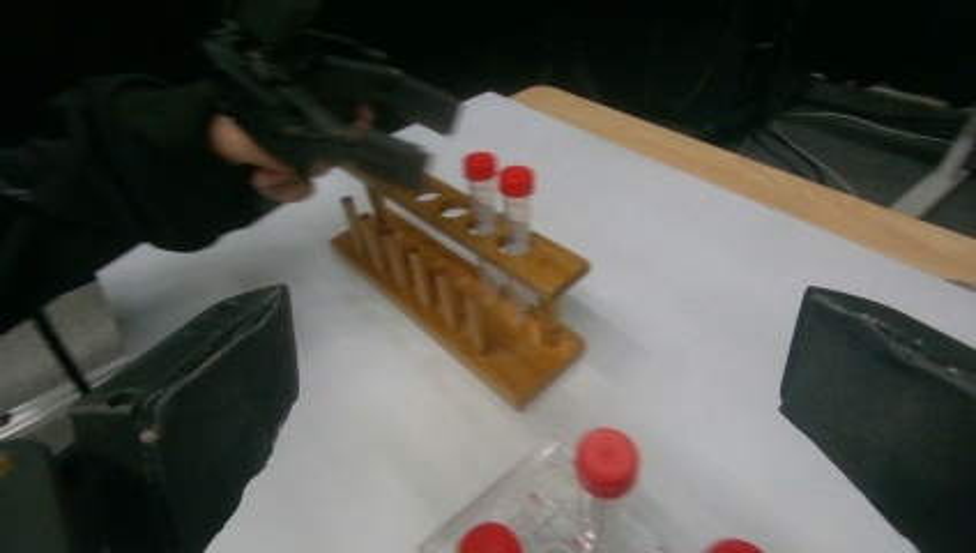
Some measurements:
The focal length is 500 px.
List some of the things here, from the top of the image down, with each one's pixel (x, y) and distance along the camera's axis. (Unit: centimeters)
red-capped test tube: [479, 167]; 30.1 cm
red-capped test tube: [516, 183]; 28.2 cm
wooden test tube rack: [516, 351]; 34.2 cm
red-capped test tube: [606, 459]; 16.4 cm

